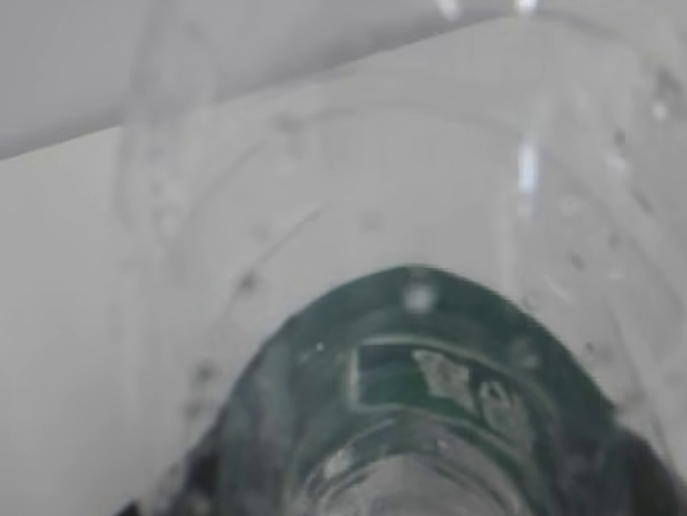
Input: I want to know how far pixel (622, 253) is from the camera.
Output: Maybe 26.8 centimeters.
Input: I want to know how far pixel (82, 417) is from the camera.
Output: Maybe 22.3 centimeters.
Input: I want to know how far pixel (426, 136) is from the camera.
Output: Maybe 31.5 centimeters.
Input: I want to know how far pixel (491, 148) is from the camera.
Output: Maybe 31.1 centimeters.
Input: I want to know how far pixel (485, 159) is from the camera.
Output: Maybe 30.7 centimeters.
Input: I want to know how far pixel (225, 104) is from the camera.
Output: Maybe 32.7 centimeters.
Input: Give the depth of pixel (600, 252) relative to the camera.
Output: Estimated at 26.9 centimeters.
